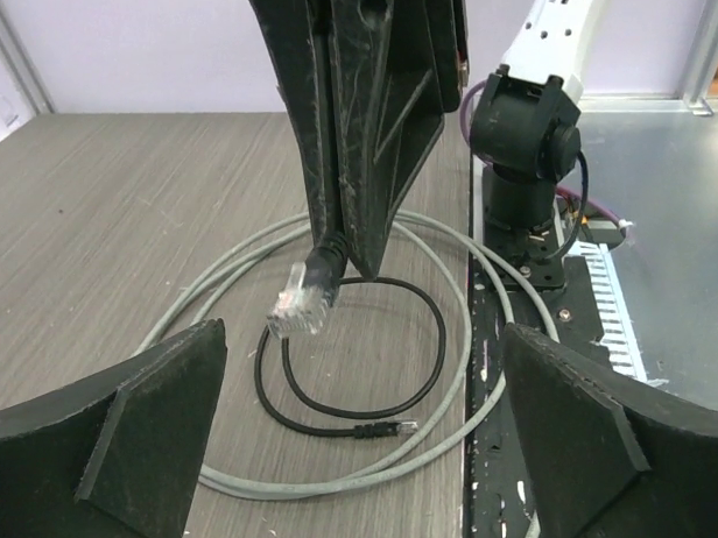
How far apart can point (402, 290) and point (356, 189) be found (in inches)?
12.36

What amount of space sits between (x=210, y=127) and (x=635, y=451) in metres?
0.761

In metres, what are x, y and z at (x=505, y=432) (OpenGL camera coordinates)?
(0.102, -0.114, -0.348)

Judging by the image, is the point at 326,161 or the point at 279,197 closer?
the point at 326,161

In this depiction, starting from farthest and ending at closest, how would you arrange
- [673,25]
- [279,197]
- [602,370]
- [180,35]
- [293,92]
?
1. [180,35]
2. [673,25]
3. [279,197]
4. [293,92]
5. [602,370]

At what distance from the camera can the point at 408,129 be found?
0.623 ft

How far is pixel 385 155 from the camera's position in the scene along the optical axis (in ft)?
0.547

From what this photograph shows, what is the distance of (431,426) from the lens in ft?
1.151

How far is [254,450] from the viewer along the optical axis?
0.357 meters

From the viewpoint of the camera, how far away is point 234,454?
0.356m

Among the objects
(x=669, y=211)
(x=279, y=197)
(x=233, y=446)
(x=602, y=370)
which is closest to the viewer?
(x=602, y=370)

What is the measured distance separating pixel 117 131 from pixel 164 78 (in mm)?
112

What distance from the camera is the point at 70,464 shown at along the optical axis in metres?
0.074

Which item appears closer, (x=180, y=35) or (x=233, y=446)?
(x=233, y=446)

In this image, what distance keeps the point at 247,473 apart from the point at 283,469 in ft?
0.082

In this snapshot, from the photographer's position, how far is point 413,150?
0.189m

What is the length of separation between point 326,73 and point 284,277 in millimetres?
351

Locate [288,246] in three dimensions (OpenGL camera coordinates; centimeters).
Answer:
(-7.3, 2.4, -52.5)

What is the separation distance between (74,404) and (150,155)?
0.687 meters

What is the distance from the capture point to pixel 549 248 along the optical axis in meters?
0.473

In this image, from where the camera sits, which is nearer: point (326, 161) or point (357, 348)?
point (326, 161)

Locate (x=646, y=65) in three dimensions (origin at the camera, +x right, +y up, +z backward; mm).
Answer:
(395, 280, -679)

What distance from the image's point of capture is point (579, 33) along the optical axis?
1.273ft
